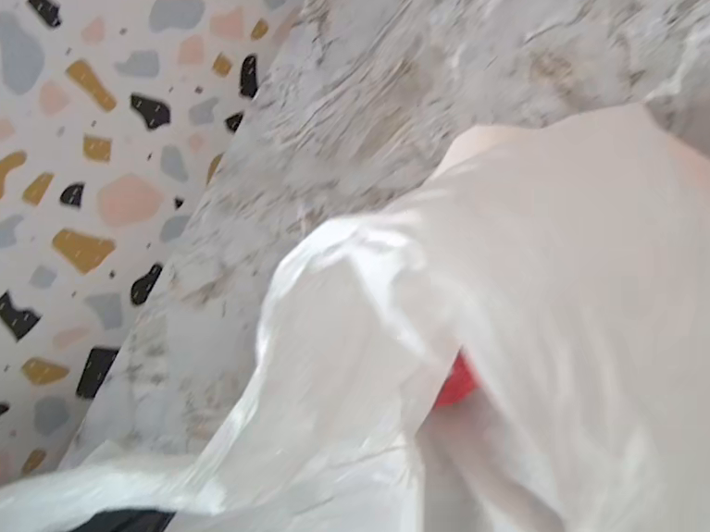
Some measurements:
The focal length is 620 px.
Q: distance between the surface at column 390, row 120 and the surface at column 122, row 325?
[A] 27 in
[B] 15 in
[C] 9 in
B
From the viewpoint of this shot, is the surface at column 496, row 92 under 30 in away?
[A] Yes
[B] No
A
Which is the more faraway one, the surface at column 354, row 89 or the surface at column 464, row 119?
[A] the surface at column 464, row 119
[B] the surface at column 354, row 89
B
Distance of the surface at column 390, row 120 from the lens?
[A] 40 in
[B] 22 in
B
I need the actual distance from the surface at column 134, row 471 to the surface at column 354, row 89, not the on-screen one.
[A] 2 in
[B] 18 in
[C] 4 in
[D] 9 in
B
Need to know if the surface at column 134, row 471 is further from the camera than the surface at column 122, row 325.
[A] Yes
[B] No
B
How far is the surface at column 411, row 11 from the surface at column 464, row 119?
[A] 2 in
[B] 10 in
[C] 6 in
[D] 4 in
C
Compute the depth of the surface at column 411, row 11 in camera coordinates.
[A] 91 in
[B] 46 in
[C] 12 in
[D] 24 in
D
